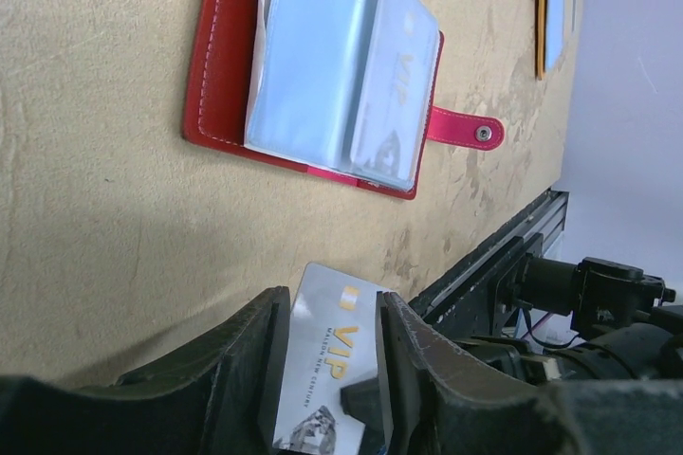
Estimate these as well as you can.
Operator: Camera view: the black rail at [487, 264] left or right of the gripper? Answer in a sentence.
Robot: For alignment with the black rail at [487, 264], the direction of travel is right.
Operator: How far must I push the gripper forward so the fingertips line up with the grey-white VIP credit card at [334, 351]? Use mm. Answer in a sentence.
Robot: Measured along the approach axis, the fingertips are short of the grey-white VIP credit card at [334, 351] by 19 mm.
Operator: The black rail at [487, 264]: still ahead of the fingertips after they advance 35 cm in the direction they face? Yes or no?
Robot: No.
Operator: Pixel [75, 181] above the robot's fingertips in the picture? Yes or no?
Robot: Yes.
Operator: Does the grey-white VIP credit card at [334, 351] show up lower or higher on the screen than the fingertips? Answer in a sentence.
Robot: In the picture, the grey-white VIP credit card at [334, 351] appears lower than the fingertips.
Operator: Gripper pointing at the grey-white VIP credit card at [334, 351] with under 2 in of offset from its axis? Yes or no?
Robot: No.
